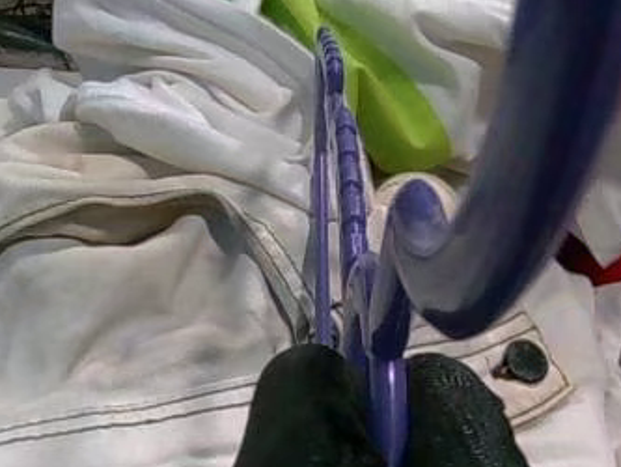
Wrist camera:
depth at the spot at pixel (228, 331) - 22.1 centimeters
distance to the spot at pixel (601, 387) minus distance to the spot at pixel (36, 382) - 7.7 centimeters
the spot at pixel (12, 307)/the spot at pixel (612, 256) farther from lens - the spot at pixel (612, 256)
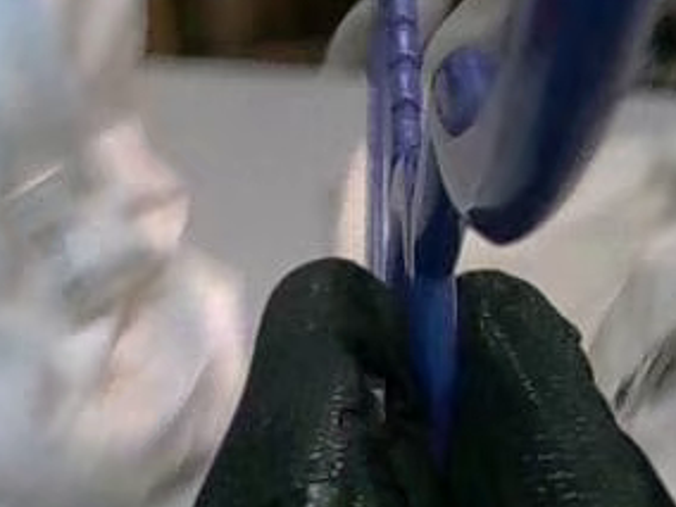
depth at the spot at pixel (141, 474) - 31.0 centimeters
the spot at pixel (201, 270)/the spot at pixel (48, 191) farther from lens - the spot at pixel (201, 270)
